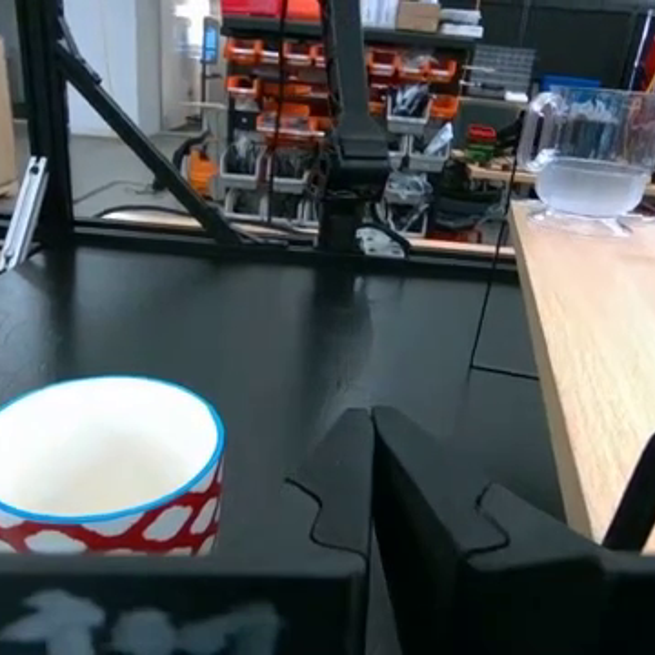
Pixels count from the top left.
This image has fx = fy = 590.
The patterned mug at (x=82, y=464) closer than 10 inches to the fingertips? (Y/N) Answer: Y
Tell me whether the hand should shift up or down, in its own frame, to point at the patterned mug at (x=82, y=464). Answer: down
